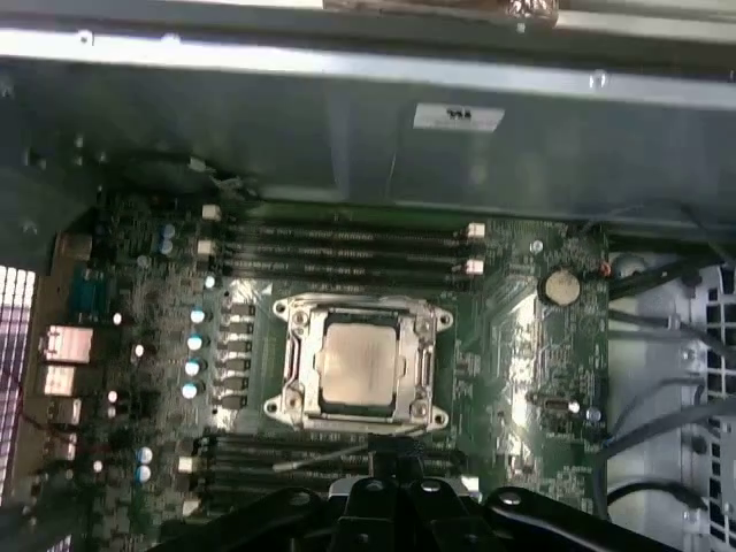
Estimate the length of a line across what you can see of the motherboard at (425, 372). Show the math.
Physical span ≈ 29.0 cm
Edge pixels: (104, 372), (606, 372)
Apparent span = 606 - 104 = 502 px
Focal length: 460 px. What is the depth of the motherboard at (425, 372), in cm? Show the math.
Distance = focal length * physical span / apparent span = 460 * 29.0 / 502 = 26.6 cm
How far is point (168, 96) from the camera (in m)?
0.152
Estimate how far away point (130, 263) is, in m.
0.266
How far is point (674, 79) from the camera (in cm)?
12.3
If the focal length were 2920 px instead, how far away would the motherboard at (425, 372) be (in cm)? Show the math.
Distance = focal length * physical span / apparent span = 2920 * 29.0 / 502 = 168.7 cm
